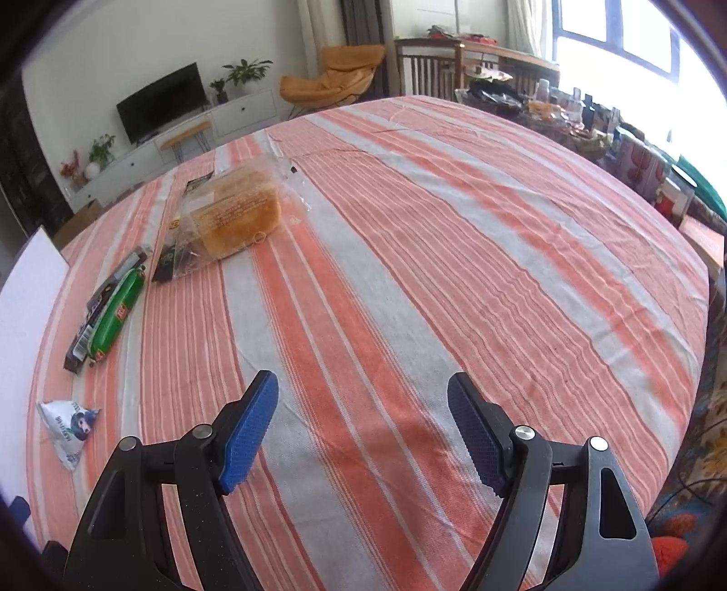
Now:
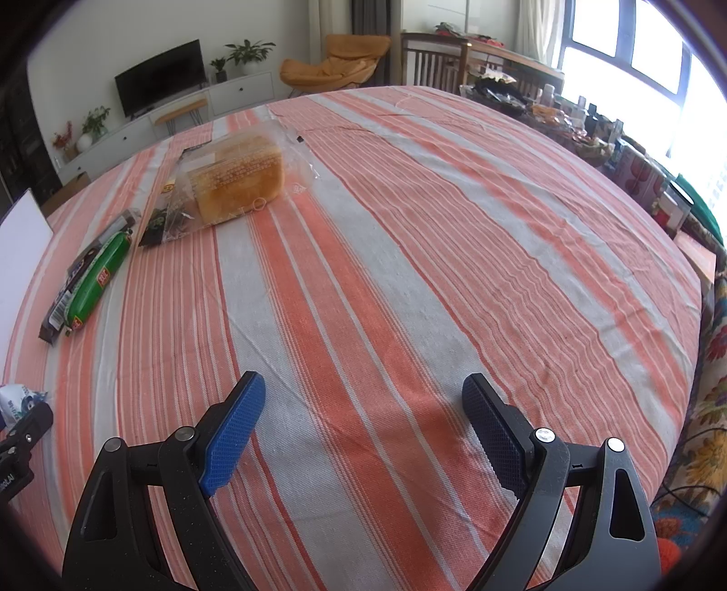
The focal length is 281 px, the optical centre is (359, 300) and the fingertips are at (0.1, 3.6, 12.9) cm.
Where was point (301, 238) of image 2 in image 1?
[299, 269]
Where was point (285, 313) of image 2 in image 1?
[285, 341]
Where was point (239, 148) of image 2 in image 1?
[236, 186]
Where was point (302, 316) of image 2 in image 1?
[300, 344]
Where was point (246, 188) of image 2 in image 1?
[245, 224]
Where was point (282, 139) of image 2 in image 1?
[275, 174]
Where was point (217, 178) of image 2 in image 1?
[217, 218]
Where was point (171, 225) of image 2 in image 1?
[180, 262]
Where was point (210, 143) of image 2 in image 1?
[211, 178]
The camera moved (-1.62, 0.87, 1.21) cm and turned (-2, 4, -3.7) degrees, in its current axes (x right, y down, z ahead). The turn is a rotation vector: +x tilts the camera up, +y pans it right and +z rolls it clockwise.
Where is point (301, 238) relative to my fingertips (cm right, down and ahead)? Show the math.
In image 1: (299, 269)
Lens distortion: small
Without the rotation = (299, 269) rotated by (2, -4, 3.7) degrees = (280, 254)
Shift in x = 280 - 301 = -21 px
Pixels from centre = 280 - 359 = -79 px
Depth = (focal length * move right - pixels from centre * move ahead) / shift = (281 * (-1.62) - (-79) * 1.21) / (-21) = (-455.22 - (-95.59)) / (-21) = -359.63 / (-21) = 17.1 cm
Right of the camera = (x - centre x) * depth / focal length = (301 - 359) * 17.1 / 281 = -3.5 cm
Down from the camera = (y - centre y) * depth / focal length = (238 - 300) * 17.1 / 281 = -3.8 cm
From the fingertips = (right, down, depth) - fingertips = (-3.5, -3.8, 17.1) - (0.1, 3.6, 12.9) = (-3.6, -7.4, 4.2) cm
Would closing now pinch that exact spot? no
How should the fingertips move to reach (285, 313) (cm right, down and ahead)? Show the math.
In image 1: (285, 341)
Lens distortion: small
Without the rotation = (285, 341) rotated by (2, -4, 3.7) degrees = (262, 326)
Shift in x = 262 - 285 = -23 px
Pixels from centre = 262 - 359 = -97 px
Depth = (focal length * move right - pixels from centre * move ahead) / shift = (281 * (-1.62) - (-97) * 1.21) / (-23) = (-455.22 - (-117.37)) / (-23) = -337.85 / (-23) = 14.7 cm
Right of the camera = (x - centre x) * depth / focal length = (285 - 359) * 14.7 / 281 = -3.9 cm
Down from the camera = (y - centre y) * depth / focal length = (313 - 300) * 14.7 / 281 = 0.7 cm
From the fingertips = (right, down, depth) - fingertips = (-3.9, 0.7, 14.7) - (0.1, 3.6, 12.9) = (-4.0, -2.9, 1.8) cm
Would closing now pinch that exact spot? no
